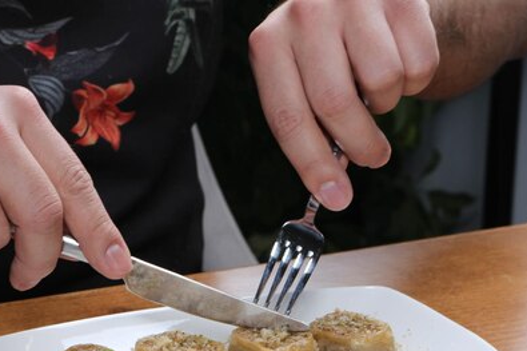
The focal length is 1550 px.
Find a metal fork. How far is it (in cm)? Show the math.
Location: (294, 254)
Opposite edges: (274, 308), (339, 147)
Span in the image = √((339 - 274)² + (308 - 147)²) = 174 px
Physical span ≈ 8.1 cm
Distance = focal length · physical span / span in the image = 1550 · 8.1 / 174 = 72.2 cm
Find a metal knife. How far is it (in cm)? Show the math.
Location: (192, 295)
Opposite edges: (62, 250), (304, 330)
Span in the image = √((304 - 62)² + (330 - 250)²) = 255 px
Physical span ≈ 11.0 cm
Distance = focal length · physical span / span in the image = 1550 · 11.0 / 255 = 66.9 cm
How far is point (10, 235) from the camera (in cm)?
62.7
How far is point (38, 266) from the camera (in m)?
0.632
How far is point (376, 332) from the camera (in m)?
0.652
